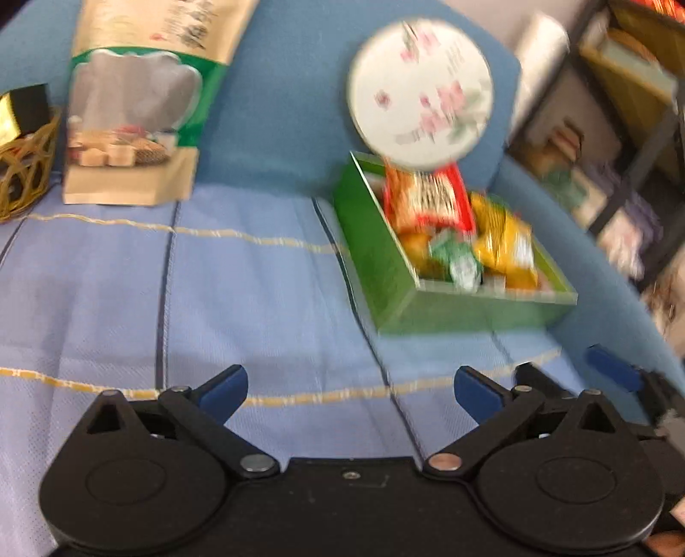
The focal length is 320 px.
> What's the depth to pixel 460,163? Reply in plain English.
43.4 cm, roughly.
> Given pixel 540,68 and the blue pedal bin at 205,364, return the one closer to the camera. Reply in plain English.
The camera can't see the blue pedal bin from here.
